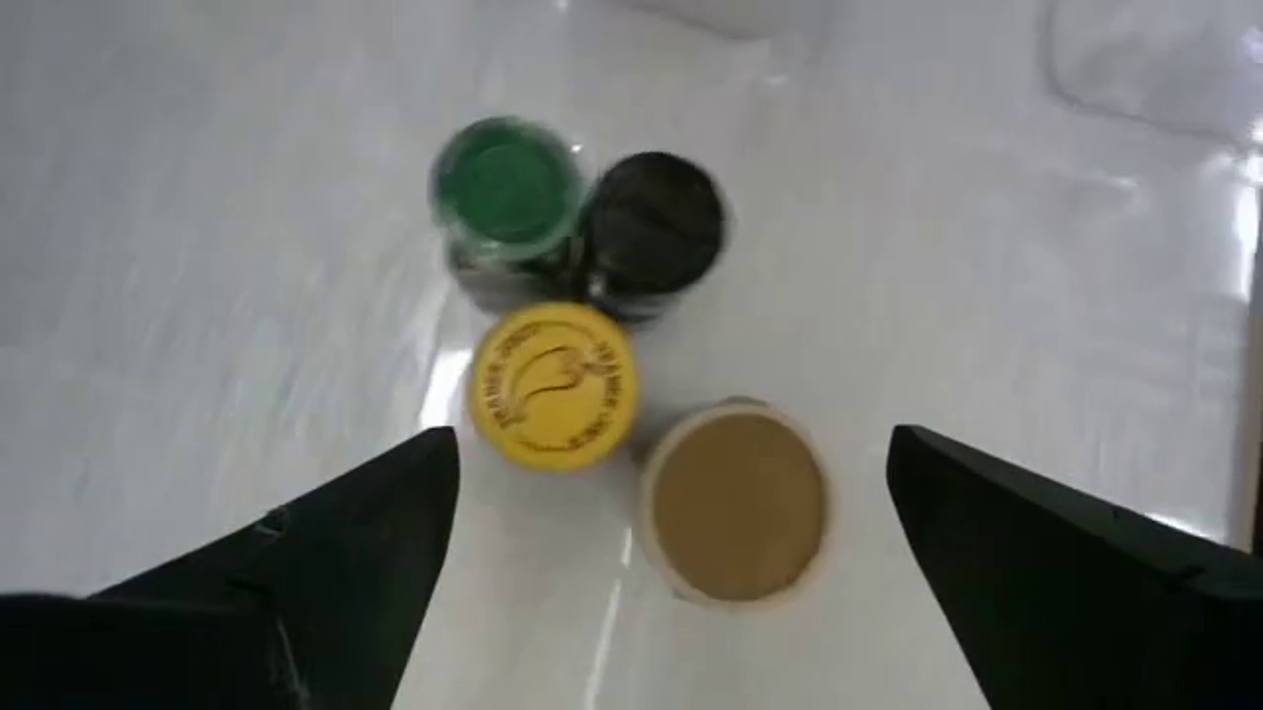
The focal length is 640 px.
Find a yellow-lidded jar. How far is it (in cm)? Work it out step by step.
Position in the image: (555, 387)
Edges: (468, 388), (636, 388)
Size in the image = 636 - 468 = 168 px
Real size ≈ 4.7 cm
Distance = focal length × real size / size in the image = 640 × 4.7 / 168 = 17.9 cm
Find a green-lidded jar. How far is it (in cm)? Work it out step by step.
Position in the image: (506, 178)
Edges: (443, 227), (583, 193)
Size in the image = √((583 - 443)² + (227 - 193)²) = 144 px
Real size ≈ 4.1 cm
Distance = focal length × real size / size in the image = 640 × 4.1 / 144 = 18.2 cm
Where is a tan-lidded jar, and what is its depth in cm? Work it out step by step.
Position in the image: (735, 484)
Edges: (735, 401), (735, 606)
Size in the image = 606 - 401 = 205 px
Real size ≈ 5.7 cm
Distance = focal length × real size / size in the image = 640 × 5.7 / 205 = 17.8 cm
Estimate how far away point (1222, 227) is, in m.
0.334
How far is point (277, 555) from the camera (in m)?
0.064
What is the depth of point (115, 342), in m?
0.274
